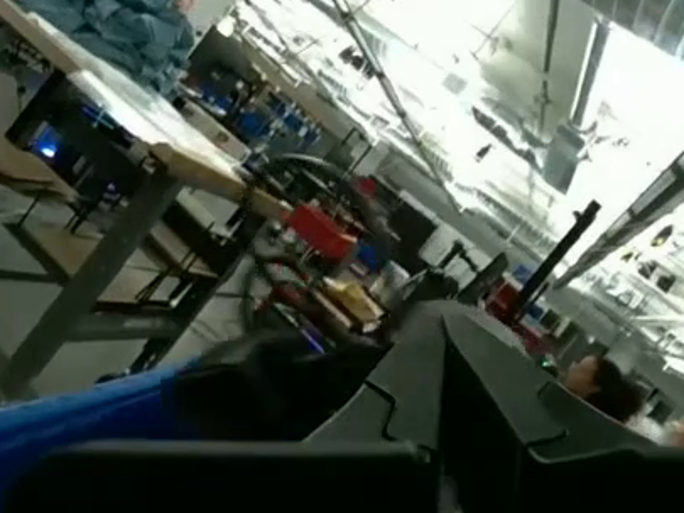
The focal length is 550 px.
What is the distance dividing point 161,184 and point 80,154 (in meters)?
1.096

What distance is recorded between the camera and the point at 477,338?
0.291 feet

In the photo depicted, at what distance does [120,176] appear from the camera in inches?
87.91

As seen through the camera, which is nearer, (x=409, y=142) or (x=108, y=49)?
(x=108, y=49)

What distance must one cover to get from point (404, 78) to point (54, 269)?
4296mm

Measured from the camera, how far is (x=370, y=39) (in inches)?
210.77

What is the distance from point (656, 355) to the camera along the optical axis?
466.7cm

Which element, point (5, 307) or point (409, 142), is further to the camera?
point (409, 142)

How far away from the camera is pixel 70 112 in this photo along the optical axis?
2479mm

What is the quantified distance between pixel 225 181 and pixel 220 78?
364.1 cm

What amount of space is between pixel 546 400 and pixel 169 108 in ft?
6.693

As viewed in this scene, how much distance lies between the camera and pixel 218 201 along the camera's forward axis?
6.654ft

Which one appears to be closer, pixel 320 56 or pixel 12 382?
pixel 12 382

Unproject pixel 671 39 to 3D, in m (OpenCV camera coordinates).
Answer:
(1.611, -1.064, 2.496)

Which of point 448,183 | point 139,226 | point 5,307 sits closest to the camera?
point 139,226

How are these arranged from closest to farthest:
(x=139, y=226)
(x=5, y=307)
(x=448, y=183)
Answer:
(x=139, y=226) → (x=5, y=307) → (x=448, y=183)

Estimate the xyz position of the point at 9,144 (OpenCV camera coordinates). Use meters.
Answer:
(-1.307, -0.445, 2.267)

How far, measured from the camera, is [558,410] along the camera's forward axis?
0.063 m

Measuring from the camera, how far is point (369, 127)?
5.506 m

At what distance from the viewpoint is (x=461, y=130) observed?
5.328m

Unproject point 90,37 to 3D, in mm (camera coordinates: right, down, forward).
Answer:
(-794, -695, 1790)

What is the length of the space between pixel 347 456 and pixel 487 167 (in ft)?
17.919

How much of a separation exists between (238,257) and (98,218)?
1.945 feet
